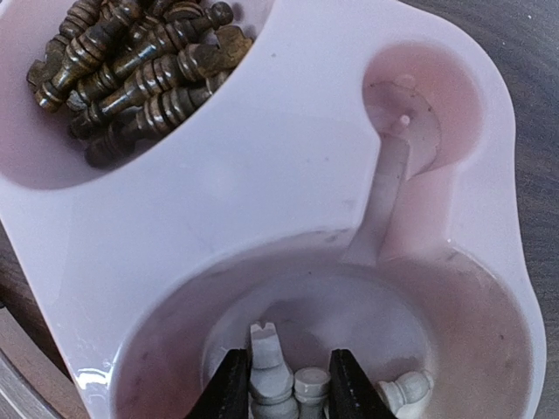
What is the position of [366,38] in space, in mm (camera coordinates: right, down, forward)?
(21, -42, 65)

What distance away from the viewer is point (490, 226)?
62mm

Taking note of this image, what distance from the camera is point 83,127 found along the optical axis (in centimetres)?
9.9

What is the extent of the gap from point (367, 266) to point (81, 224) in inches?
3.39

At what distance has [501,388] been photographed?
0.069m

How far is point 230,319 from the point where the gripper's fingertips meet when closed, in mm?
26

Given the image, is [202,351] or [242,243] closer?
[242,243]

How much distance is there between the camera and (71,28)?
0.295 feet

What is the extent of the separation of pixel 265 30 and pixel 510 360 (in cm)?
12.2

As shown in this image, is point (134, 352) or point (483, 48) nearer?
point (134, 352)

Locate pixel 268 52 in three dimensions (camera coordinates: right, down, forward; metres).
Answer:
(-0.004, -0.036, 0.064)

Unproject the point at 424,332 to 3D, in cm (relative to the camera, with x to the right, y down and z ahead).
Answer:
(5.3, 4.7, 9.6)

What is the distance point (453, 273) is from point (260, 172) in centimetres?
6.0

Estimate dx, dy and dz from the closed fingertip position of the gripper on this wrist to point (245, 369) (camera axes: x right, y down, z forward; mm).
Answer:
(-13, -7, -15)

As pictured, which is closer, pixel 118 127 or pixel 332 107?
pixel 332 107

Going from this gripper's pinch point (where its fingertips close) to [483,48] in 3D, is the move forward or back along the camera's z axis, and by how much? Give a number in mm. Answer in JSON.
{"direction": "forward", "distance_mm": 28}

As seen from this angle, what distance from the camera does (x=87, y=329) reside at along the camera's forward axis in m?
0.059

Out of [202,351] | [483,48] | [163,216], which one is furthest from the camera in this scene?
[483,48]

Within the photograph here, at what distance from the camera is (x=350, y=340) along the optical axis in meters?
0.096

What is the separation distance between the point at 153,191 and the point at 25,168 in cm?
6.0

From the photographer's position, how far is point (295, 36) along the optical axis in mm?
64

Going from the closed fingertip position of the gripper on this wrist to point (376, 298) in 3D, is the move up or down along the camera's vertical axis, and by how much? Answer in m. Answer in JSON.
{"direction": "up", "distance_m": 0.022}

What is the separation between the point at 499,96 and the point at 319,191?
0.059m

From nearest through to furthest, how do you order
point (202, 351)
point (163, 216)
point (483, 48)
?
point (163, 216), point (202, 351), point (483, 48)

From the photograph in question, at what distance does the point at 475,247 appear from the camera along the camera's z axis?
0.206 feet

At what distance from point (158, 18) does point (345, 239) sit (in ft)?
0.364

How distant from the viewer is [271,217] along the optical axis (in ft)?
0.201
